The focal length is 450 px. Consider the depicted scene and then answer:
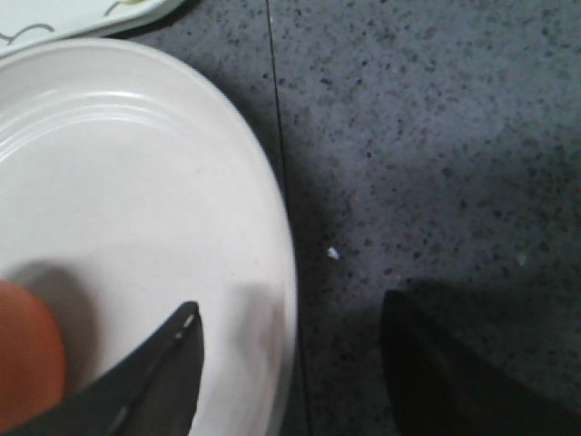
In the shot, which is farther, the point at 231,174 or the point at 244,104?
the point at 244,104

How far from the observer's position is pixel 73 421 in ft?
0.214

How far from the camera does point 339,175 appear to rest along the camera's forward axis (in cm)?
15.0

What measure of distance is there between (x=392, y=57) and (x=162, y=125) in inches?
3.41

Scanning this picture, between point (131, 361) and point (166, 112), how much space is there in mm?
103

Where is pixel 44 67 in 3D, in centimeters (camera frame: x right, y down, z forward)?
(-9.5, -5.4, 17.6)

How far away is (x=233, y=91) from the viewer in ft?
0.566

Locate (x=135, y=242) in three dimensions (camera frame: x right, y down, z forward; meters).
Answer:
(-0.055, 0.013, 0.164)

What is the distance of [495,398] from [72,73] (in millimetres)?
176

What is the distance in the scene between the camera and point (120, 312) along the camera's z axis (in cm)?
15.9

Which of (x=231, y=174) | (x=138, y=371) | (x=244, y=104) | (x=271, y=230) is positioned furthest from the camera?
(x=244, y=104)

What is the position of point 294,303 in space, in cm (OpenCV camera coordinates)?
(0.2, 2.5, 11.5)

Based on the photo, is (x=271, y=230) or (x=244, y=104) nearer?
(x=271, y=230)

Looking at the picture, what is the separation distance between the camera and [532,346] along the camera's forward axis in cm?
12.0

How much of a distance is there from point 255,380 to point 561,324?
0.273 ft

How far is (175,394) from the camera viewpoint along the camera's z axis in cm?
8.8

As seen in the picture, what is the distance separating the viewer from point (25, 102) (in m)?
0.186

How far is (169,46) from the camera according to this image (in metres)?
0.189

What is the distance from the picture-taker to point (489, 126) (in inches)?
5.50

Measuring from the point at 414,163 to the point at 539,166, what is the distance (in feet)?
0.115

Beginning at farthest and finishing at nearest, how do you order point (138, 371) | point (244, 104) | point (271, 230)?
point (244, 104) → point (271, 230) → point (138, 371)

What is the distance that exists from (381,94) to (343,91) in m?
0.014

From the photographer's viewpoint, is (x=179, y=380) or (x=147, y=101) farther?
(x=147, y=101)
